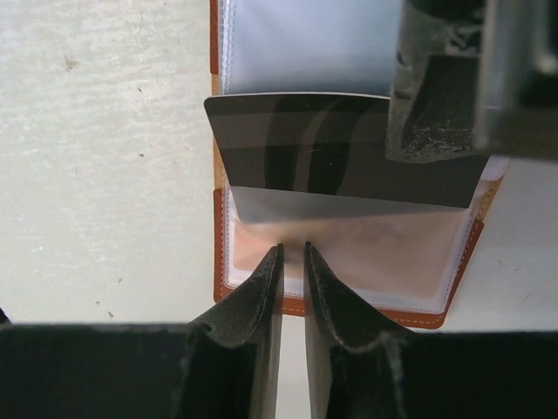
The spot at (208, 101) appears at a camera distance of 115 mm.
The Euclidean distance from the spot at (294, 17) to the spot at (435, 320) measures 141 mm.
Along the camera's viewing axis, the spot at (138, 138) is 137 mm out.
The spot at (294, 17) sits 112 mm from the camera.
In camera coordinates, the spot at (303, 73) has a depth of 121 mm.
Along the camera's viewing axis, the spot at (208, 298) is 178 mm out.
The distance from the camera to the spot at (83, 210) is 156 mm.
